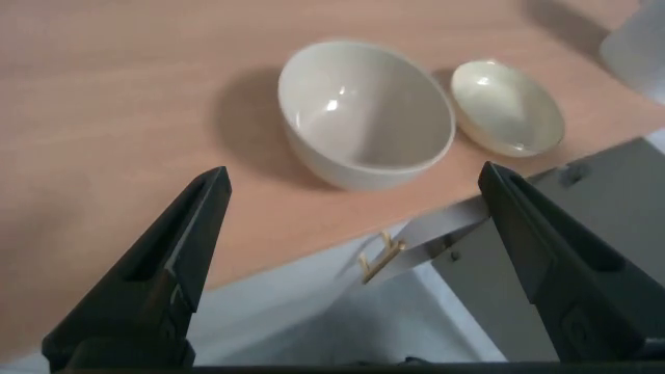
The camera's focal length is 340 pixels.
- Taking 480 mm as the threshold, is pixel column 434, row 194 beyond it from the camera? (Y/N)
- N.
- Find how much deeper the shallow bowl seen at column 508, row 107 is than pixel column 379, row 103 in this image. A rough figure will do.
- 63 mm.
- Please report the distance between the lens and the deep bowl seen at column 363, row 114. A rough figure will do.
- 311 mm.
